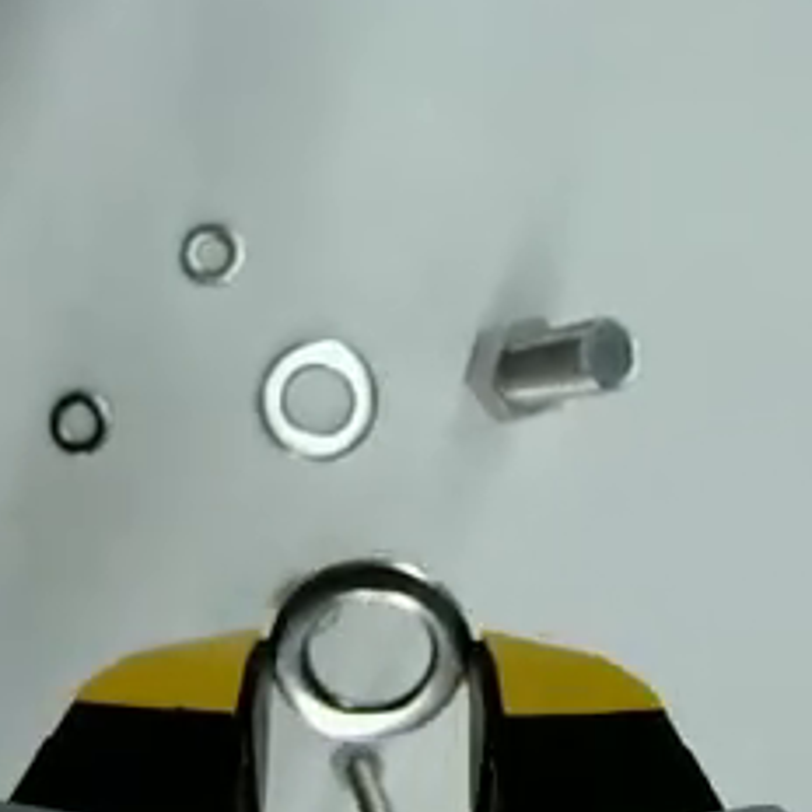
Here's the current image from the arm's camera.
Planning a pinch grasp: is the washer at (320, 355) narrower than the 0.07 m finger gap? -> Yes
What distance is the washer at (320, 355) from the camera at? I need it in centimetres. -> 22.9 cm, roughly.
